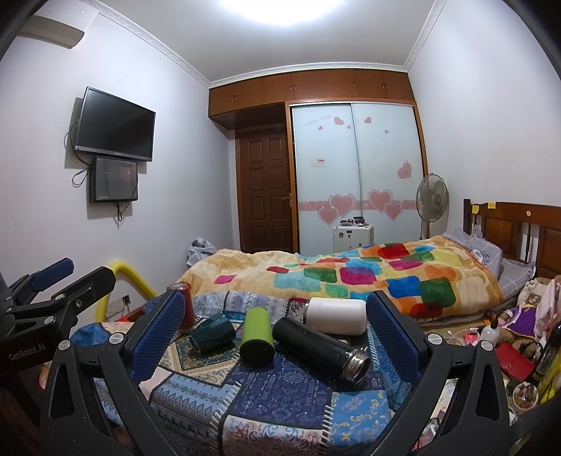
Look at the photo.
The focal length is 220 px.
Report the depth value at the white flask at pixel (337, 315). [centimetres]
Answer: 43
Tell me the distance from the viewpoint to the black flask at pixel (321, 347). [centimetres]
Answer: 33
Does the camera see the spot at pixel (151, 79) from a shorter distance than the spot at pixel (363, 67)? (Y/N)
Answer: Y
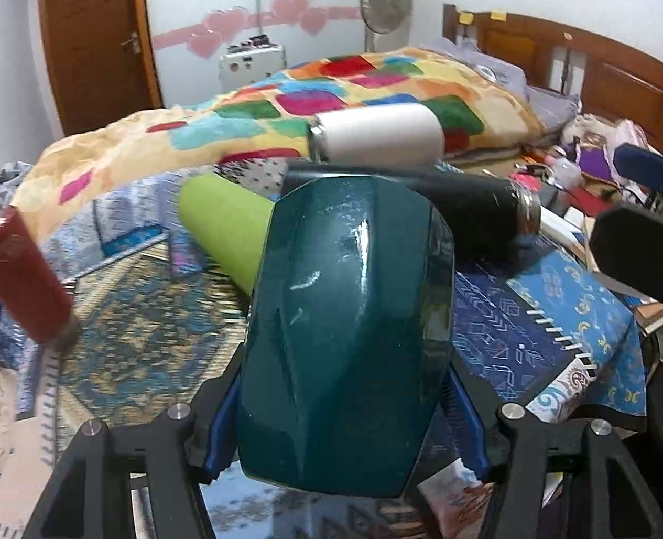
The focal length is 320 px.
Report the depth value at the patterned table cloth at pixel (148, 336). [centimetres]
Answer: 22
Tell me the distance from the viewpoint to the spot at pixel (230, 127). [centimetres]
Answer: 56
Does the camera see the spot at pixel (557, 127) from a shorter distance than the dark teal faceted cup at pixel (347, 336)? (Y/N)
Answer: N
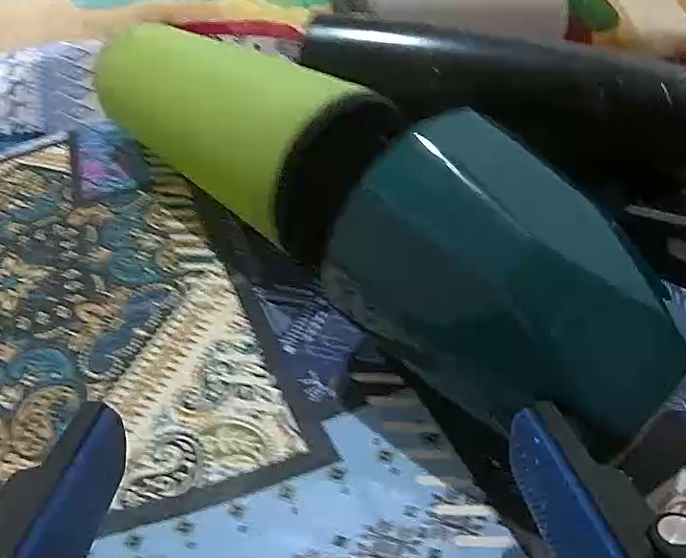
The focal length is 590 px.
Report the depth value at the black flask at pixel (518, 90). [centimetres]
Answer: 23
Tell me the distance from the viewpoint to the dark teal cup at pixel (494, 288). [centimetres]
Answer: 13
Does the camera see the spot at pixel (72, 5) from a shorter distance than the spot at pixel (655, 534)? (Y/N)
Answer: N
